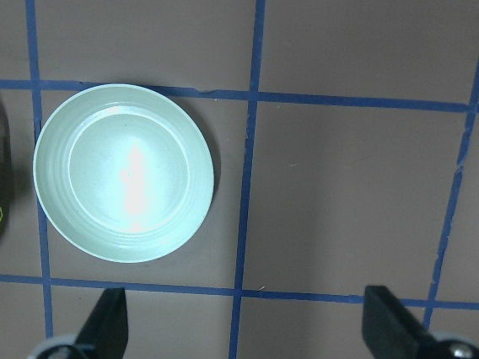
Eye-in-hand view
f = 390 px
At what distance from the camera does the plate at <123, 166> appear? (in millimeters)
Around 444 mm
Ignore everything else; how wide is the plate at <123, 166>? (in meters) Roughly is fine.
Around 0.19 m
